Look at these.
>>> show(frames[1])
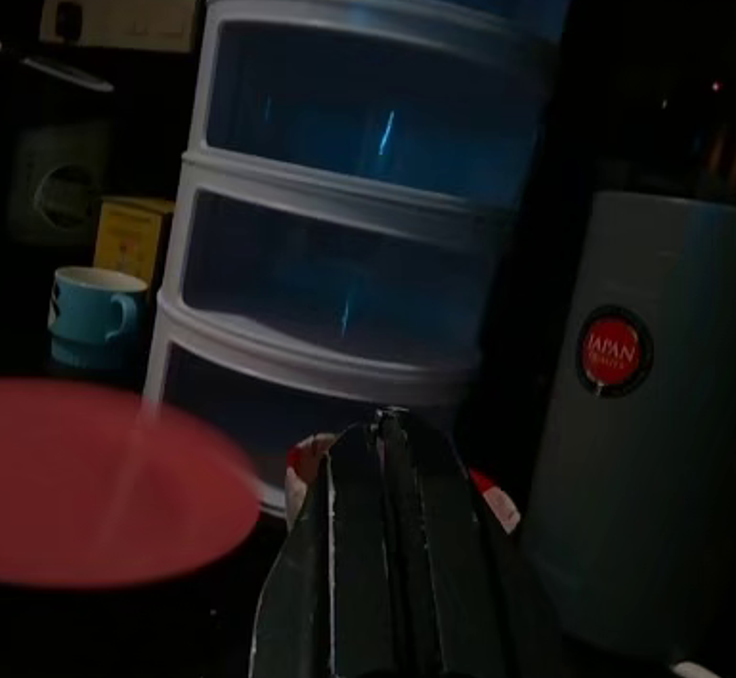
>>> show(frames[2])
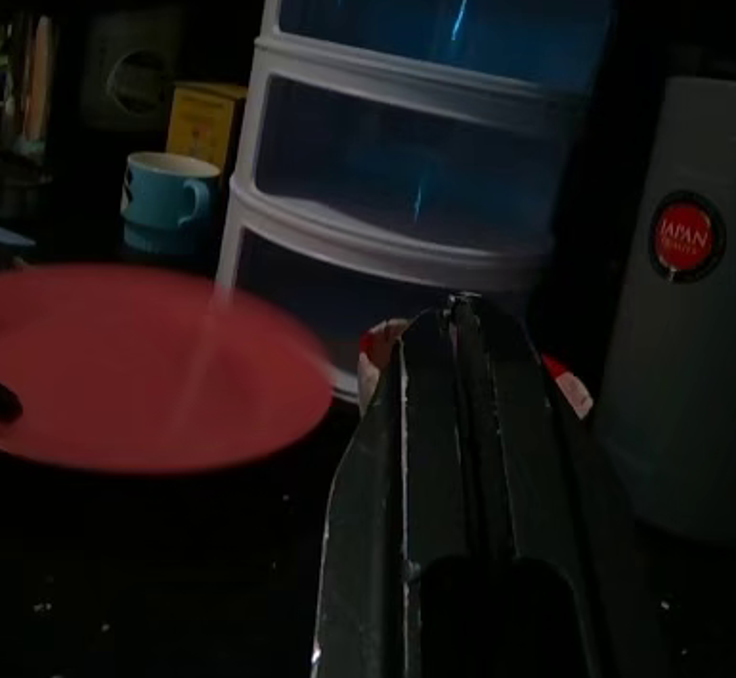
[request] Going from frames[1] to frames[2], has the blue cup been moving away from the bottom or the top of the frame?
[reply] The bottom
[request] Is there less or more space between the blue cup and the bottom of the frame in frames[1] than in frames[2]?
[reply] Less
